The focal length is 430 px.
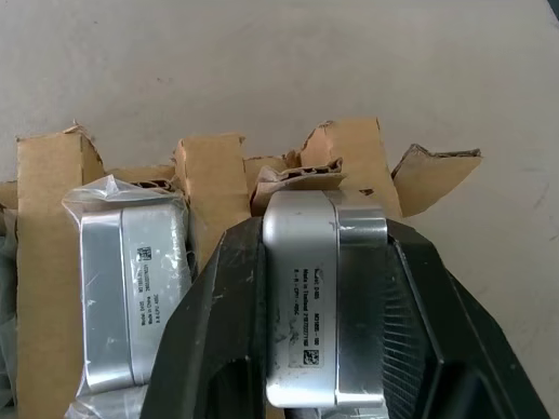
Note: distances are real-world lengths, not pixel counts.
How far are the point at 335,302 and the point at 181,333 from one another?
31 millimetres

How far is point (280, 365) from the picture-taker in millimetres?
81

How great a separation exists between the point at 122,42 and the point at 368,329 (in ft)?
0.453

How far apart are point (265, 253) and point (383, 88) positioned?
0.393 ft

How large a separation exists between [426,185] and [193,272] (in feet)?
0.238

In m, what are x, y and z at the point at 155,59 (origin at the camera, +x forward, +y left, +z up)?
(0.159, 0.047, 0.057)

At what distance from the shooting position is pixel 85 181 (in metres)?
0.113

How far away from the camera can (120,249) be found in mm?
98

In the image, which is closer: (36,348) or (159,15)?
(36,348)

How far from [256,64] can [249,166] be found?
62 mm

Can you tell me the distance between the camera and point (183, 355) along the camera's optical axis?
0.061 meters

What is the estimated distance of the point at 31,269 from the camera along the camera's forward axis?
102mm

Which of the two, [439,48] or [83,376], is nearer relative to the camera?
[83,376]

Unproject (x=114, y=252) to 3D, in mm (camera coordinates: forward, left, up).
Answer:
(98, 38, -10)

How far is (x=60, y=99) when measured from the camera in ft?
0.485

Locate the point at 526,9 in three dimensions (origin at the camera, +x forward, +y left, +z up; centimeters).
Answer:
(20.7, -12.1, 9.9)

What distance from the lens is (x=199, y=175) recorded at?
11.5 centimetres

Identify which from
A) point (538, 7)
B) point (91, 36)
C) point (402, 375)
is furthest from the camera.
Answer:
point (538, 7)

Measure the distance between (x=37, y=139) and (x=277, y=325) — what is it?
84mm

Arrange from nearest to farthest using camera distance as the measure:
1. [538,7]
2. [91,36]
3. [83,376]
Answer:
1. [83,376]
2. [91,36]
3. [538,7]

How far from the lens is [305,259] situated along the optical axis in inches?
3.18

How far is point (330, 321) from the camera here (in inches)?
3.24

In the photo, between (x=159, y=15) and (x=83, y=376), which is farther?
(x=159, y=15)
